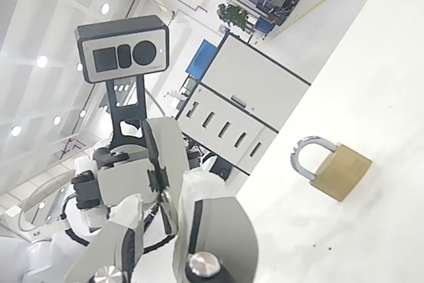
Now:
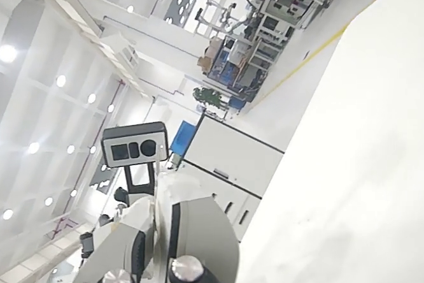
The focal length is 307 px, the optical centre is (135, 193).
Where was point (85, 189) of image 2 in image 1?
[94, 111]
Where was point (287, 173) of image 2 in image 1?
[321, 97]
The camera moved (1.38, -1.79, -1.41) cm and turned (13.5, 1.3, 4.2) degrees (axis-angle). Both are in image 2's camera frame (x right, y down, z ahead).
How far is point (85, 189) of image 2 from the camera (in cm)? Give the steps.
Same point in image 1: (94, 111)
Lens distortion: small
Without the rotation = (94, 111) rotated by (-13.5, -1.3, -4.2) degrees = (85, 188)
Parallax in y = 188 - 189 = -1 px, too small to triangulate
Estimated depth ≈ 628.9 cm
